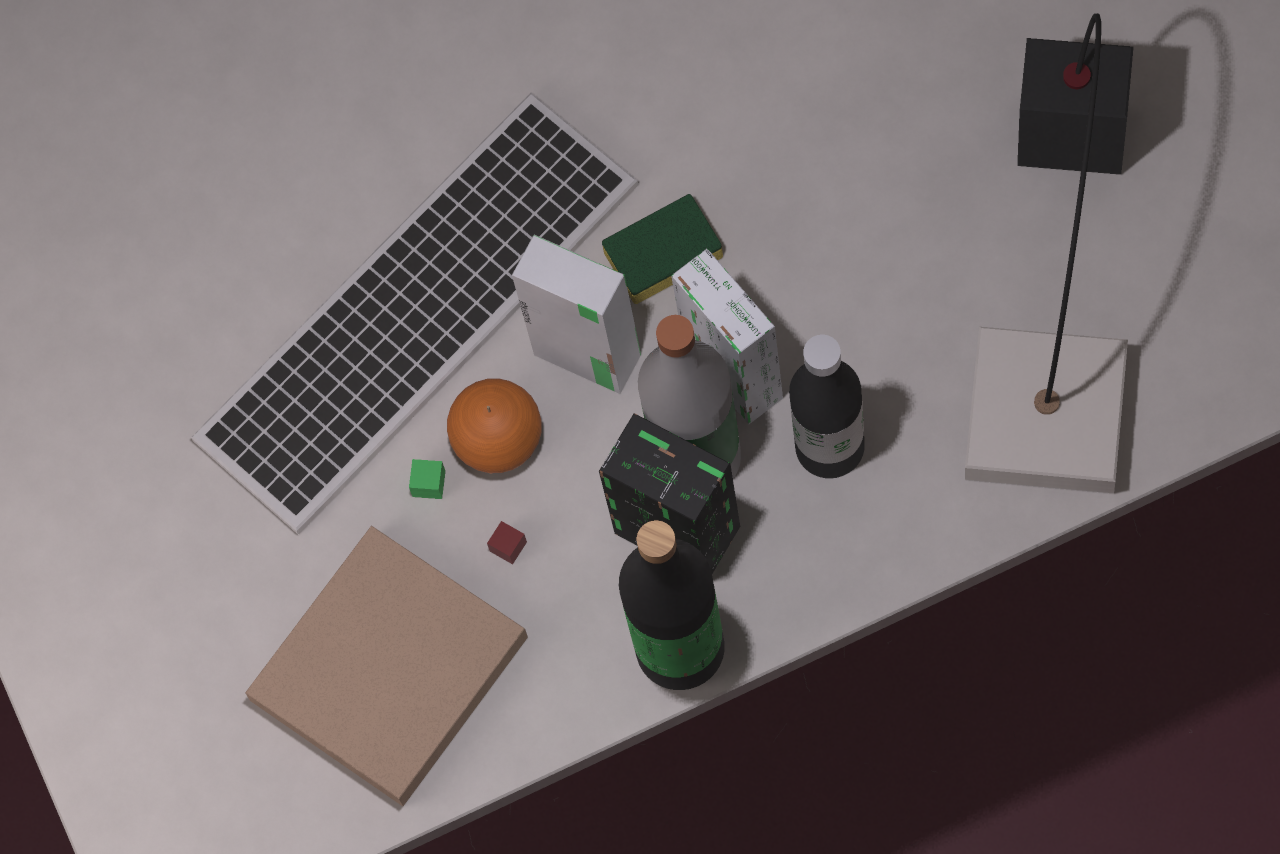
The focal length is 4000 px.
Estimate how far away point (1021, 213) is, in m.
3.511
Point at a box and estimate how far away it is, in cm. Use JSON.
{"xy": [731, 332], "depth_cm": 330.4}
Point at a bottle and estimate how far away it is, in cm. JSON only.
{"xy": [690, 391], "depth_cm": 324.2}
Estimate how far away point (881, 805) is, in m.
3.975
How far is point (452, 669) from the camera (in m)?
3.381
